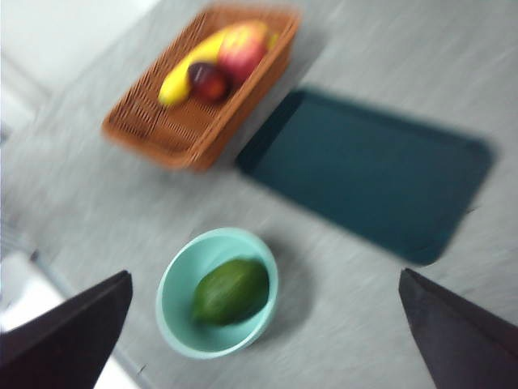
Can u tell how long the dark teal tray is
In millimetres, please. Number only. 274
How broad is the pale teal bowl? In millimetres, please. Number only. 115
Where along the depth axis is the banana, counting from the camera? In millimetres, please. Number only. 550
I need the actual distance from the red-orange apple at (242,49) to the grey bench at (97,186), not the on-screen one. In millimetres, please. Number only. 295
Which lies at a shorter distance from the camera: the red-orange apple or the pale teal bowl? pale teal bowl
